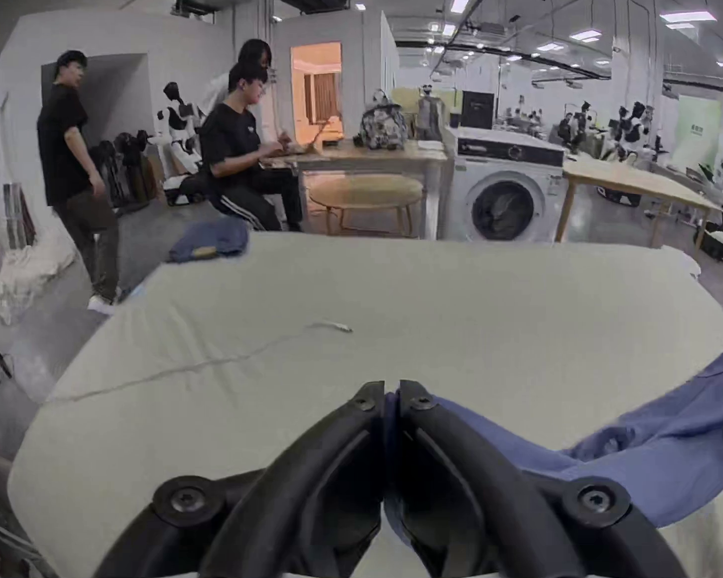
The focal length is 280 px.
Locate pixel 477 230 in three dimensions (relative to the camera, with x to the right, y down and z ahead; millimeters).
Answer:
(623, -307, 1416)

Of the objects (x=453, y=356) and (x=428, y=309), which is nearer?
(x=453, y=356)

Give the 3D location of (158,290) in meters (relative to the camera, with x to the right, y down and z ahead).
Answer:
(-0.578, 0.019, 0.684)

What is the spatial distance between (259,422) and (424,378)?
0.951 feet

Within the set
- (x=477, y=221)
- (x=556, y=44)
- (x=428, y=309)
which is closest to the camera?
(x=428, y=309)

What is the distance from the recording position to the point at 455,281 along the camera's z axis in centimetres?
70.9

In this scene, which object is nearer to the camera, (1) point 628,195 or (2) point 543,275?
(2) point 543,275

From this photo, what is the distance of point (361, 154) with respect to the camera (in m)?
1.339

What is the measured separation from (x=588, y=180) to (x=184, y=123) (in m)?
3.994

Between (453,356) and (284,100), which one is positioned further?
(284,100)

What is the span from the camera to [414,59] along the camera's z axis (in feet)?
18.937

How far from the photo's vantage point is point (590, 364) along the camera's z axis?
448 mm

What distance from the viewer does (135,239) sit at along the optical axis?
2524 mm

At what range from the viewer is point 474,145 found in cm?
113.3

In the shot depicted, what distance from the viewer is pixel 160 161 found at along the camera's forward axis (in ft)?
11.536

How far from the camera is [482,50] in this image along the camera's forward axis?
515.6 cm

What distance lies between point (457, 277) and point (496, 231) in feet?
2.880

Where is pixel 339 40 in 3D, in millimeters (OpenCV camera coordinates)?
(-590, -5027, 4285)

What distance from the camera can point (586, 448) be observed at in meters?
0.322

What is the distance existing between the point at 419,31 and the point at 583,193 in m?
5.968

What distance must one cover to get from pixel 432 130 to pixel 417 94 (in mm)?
2035

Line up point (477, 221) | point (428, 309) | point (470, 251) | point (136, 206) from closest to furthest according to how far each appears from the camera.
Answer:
point (428, 309), point (470, 251), point (477, 221), point (136, 206)

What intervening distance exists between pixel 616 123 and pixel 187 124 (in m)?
6.403
